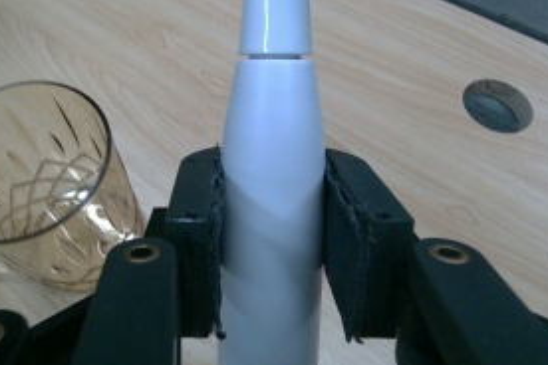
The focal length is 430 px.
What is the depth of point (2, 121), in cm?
20.3
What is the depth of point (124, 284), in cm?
6.2
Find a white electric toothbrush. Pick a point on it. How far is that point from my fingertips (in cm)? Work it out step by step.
Where the fingertips would meet: at (267, 181), depth ≈ 11.2 cm
White electric toothbrush: at (271, 165), depth ≈ 8.8 cm
Ahead = object depth - fingertip depth = 8.8 - 11.2 = -2.4 cm
Right of the fingertips ≈ -0.1 cm
Down from the fingertips ≈ -0.5 cm
Total distance = √(ahead² + right² + down²) = √((-2.4)² + (-0.1)² + (-0.5)²) = 2.5 cm
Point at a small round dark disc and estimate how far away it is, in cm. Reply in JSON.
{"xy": [499, 104], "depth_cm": 32.0}
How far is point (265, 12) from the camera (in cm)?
8.7
